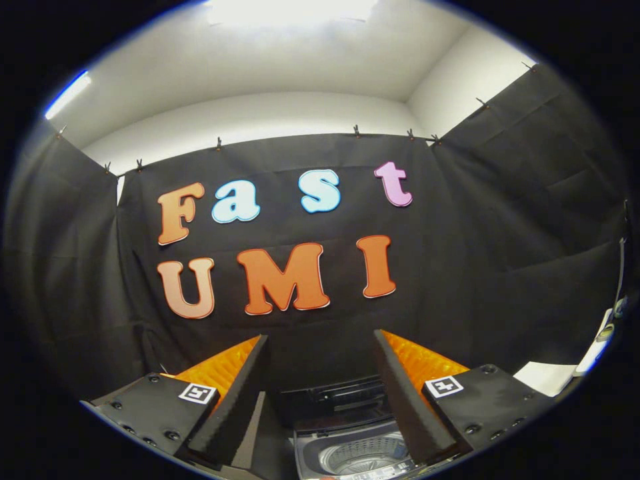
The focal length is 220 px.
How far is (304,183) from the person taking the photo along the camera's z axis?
1.019 meters

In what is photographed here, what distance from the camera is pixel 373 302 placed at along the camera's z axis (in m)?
0.906

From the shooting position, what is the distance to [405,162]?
1.139m

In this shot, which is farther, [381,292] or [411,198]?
[411,198]

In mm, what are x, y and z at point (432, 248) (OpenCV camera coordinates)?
(581, 47, 1005)

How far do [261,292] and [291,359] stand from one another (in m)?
0.372

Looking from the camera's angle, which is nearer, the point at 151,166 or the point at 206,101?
the point at 151,166

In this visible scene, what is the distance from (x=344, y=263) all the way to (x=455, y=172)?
972 millimetres

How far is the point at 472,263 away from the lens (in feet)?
3.173

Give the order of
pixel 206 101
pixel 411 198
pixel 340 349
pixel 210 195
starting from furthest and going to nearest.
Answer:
pixel 206 101
pixel 411 198
pixel 210 195
pixel 340 349

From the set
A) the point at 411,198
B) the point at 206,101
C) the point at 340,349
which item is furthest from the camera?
the point at 206,101

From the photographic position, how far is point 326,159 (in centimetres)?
107.8

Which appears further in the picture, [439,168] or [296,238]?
[439,168]

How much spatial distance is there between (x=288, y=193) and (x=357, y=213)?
1.143 ft

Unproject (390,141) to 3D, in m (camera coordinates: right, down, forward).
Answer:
(0.447, -0.725, 1.178)

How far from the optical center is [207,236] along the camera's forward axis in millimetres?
890

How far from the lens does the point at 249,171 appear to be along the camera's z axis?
39.67 inches

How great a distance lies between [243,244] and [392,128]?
5.906 ft

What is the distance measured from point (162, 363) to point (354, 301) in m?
1.074

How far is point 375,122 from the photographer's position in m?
1.682

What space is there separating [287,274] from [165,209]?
2.461 ft

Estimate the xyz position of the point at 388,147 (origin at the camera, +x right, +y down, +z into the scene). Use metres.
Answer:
(0.419, -0.652, 1.158)

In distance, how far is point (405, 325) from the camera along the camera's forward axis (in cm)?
88.9
